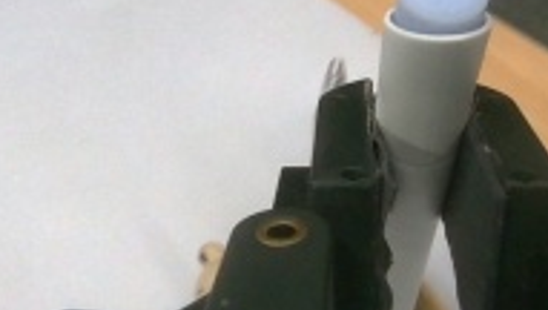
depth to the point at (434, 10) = 3.0 in.
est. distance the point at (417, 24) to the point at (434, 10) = 0.1 in.
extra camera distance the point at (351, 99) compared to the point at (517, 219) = 1.1 in.
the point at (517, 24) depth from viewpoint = 53.3 in.
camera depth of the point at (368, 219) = 3.0 in.
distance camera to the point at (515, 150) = 3.1 in.
